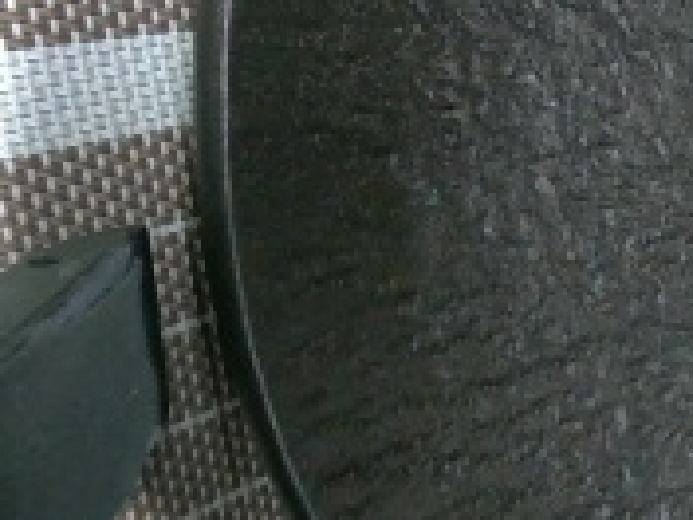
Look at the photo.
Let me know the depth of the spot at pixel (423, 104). 4.4 in
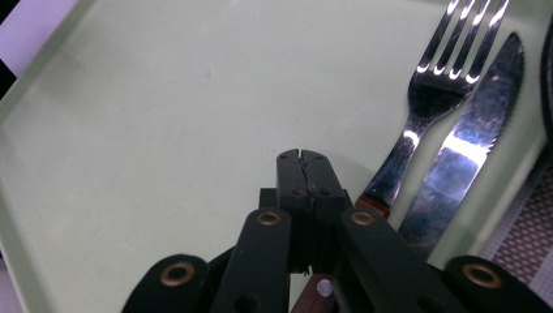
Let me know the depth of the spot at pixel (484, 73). 4.6 in
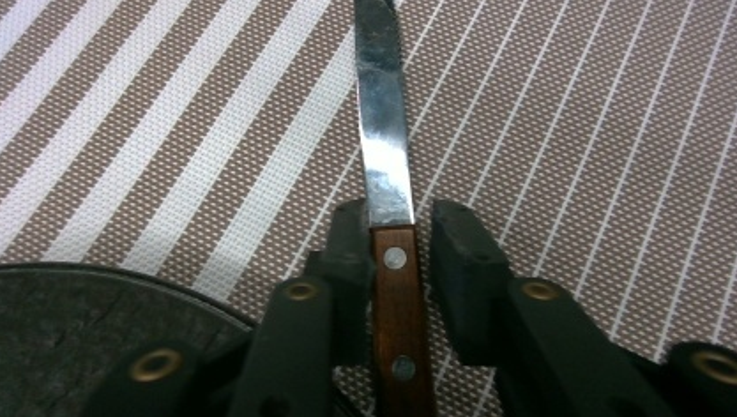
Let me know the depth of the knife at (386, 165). 3.8 in
